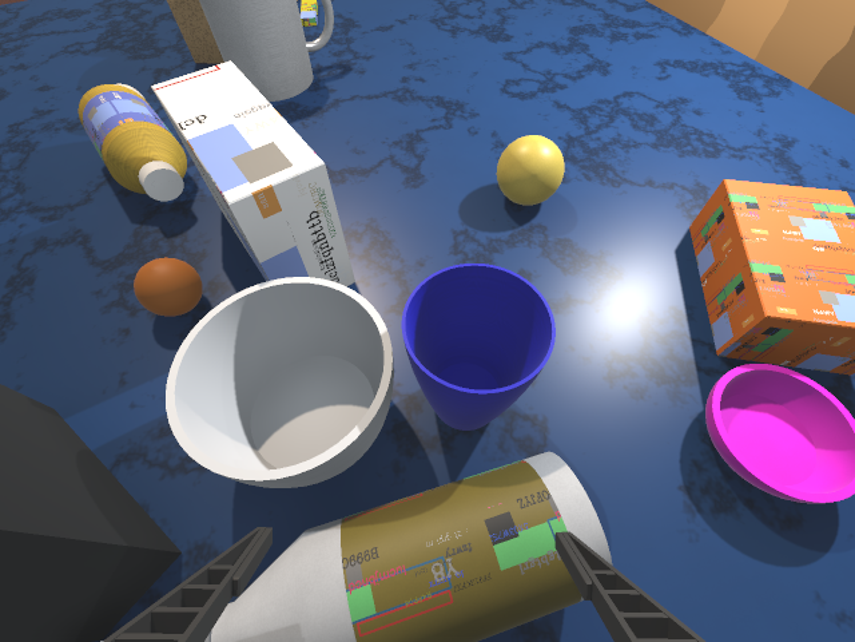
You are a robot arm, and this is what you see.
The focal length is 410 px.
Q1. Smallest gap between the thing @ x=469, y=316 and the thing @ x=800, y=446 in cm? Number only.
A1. 11.5

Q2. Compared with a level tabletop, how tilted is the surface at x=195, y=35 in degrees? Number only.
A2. 90

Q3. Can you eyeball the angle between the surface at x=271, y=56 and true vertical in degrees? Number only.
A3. 1

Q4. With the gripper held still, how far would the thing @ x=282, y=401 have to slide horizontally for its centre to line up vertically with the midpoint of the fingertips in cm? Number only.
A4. 10.8

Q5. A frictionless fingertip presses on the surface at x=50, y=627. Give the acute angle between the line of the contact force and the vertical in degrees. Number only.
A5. 90

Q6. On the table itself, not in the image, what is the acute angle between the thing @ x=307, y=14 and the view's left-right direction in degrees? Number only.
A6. 83

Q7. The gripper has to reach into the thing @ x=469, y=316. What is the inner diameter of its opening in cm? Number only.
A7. 6.9

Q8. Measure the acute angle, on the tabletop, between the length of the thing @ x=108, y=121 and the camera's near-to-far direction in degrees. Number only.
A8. 37

